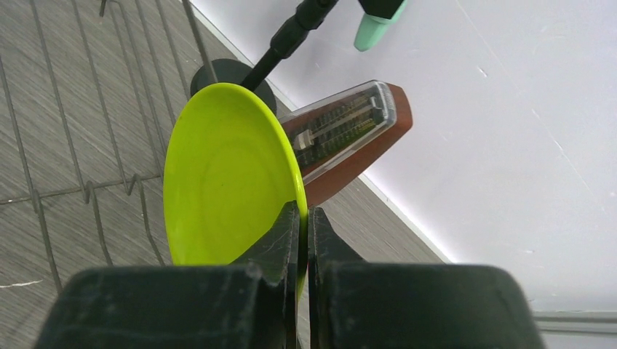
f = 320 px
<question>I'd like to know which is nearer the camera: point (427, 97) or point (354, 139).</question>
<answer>point (354, 139)</answer>
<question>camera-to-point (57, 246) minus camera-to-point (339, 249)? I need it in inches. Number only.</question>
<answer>6.2</answer>
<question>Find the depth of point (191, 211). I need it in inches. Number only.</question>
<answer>8.7</answer>
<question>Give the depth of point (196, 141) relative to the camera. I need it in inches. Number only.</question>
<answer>8.0</answer>
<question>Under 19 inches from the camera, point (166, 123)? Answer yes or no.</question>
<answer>Yes</answer>
